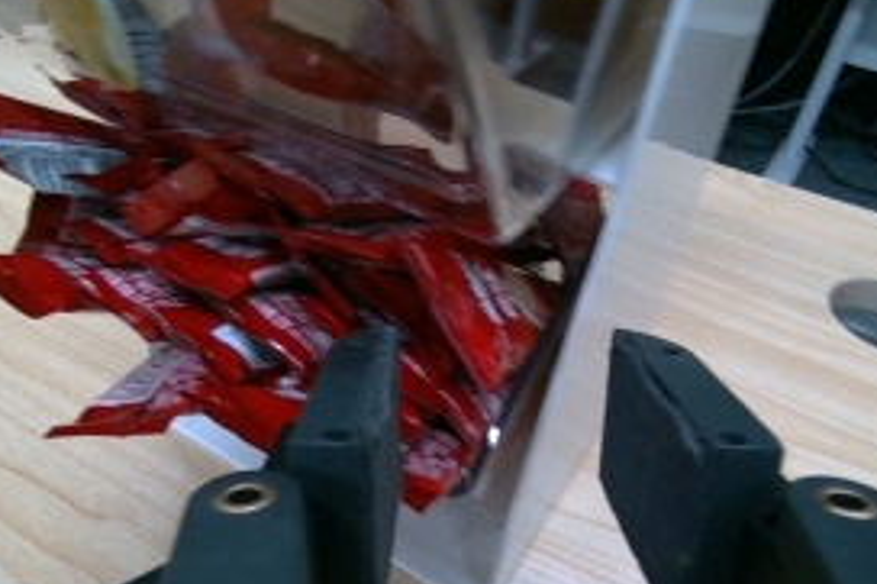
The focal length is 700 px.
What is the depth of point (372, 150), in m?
0.115
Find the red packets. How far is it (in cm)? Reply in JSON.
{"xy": [249, 269], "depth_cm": 14.4}
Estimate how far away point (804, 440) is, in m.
0.253
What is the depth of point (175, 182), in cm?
12.8
